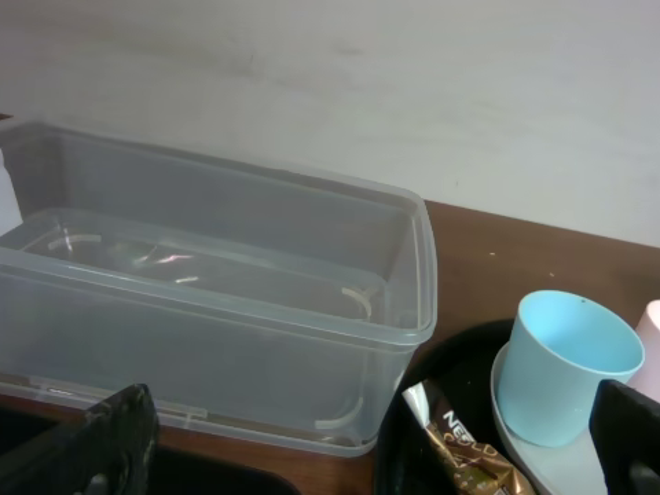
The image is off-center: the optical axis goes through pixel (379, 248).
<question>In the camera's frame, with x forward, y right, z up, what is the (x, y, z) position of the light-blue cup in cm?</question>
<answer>31.1, 13.8, -6.8</answer>
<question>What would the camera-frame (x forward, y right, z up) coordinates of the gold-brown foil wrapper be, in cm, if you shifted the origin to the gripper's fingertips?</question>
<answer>15.6, 6.0, -9.3</answer>
